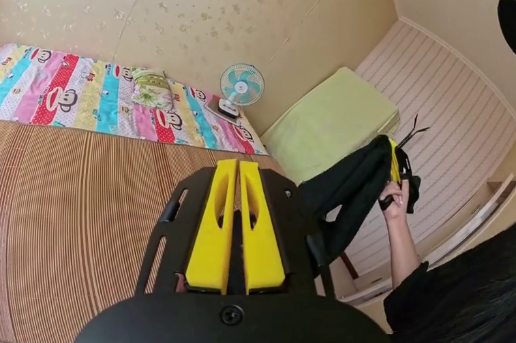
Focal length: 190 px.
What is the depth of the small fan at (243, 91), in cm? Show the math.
True size ≈ 28.6 cm
Edges: (221, 89), (261, 94)
Size in the image = √((261 - 221)² + (94 - 89)²) = 40 px
Distance from the camera = focal length × true size / size in the image = 190 × 28.6 / 40 = 135.8 cm
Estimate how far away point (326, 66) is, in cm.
172.4
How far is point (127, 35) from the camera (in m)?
0.858
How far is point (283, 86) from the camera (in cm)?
174.9
